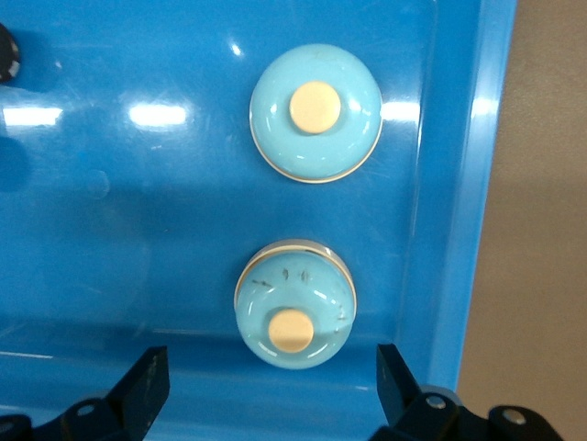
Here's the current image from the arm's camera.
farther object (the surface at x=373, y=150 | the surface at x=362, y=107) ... the surface at x=373, y=150
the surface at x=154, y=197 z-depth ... 19.4 centimeters
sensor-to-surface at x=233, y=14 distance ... 17.5 centimeters
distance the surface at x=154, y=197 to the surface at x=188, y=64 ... 7.2 centimeters
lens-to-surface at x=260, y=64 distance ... 17.9 centimeters
